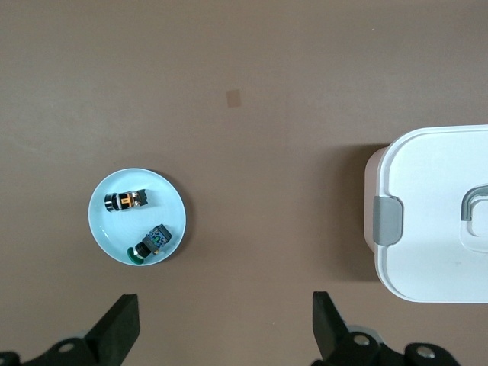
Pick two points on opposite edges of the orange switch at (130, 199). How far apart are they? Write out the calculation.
True size ≈ 7.3 cm
Edges: (104, 203), (146, 197)
Apparent size = √((146 - 104)² + (203 - 197)²) = 42 px
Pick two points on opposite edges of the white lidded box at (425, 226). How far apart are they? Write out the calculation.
True size ≈ 23.2 cm
Edges: (425, 128), (425, 302)
Apparent size = 302 - 128 = 174 px
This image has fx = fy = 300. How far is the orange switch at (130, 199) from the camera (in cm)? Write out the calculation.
Depth = focal length × true size / apparent size = 300 × 7.3 / 42 = 52.1 cm
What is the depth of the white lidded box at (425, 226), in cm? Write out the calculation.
Depth = focal length × true size / apparent size = 300 × 23.2 / 174 = 40.0 cm
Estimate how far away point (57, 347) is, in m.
0.102
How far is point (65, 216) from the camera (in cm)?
57.4
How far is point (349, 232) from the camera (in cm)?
54.7
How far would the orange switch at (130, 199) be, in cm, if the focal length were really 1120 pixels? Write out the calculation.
Depth = focal length × true size / apparent size = 1120 × 7.3 / 42 = 194.7 cm
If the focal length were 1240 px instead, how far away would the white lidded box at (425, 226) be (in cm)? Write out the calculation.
Depth = focal length × true size / apparent size = 1240 × 23.2 / 174 = 165.3 cm
